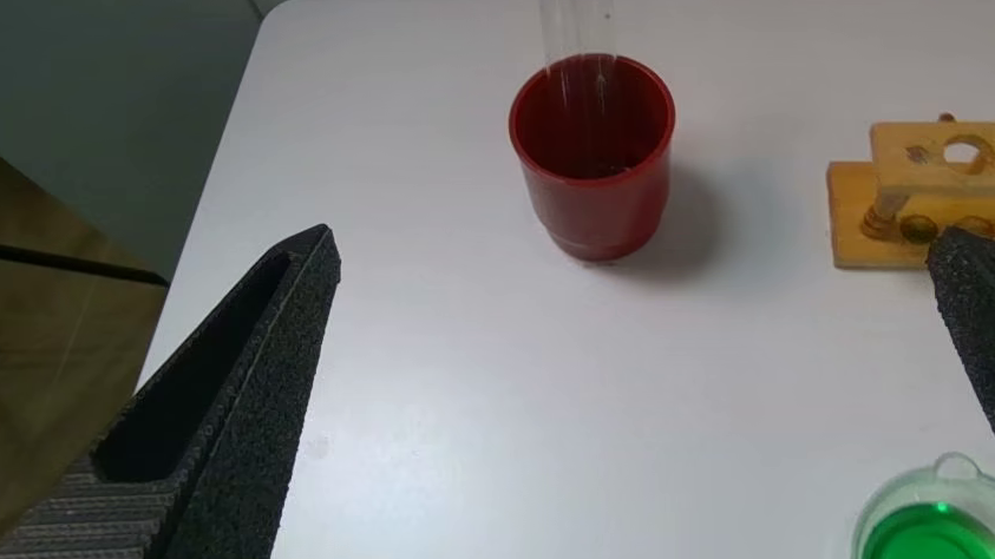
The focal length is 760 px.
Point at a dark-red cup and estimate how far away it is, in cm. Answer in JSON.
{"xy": [593, 157], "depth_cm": 45.8}
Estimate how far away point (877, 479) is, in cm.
37.2
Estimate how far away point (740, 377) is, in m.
0.403
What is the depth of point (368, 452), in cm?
40.4
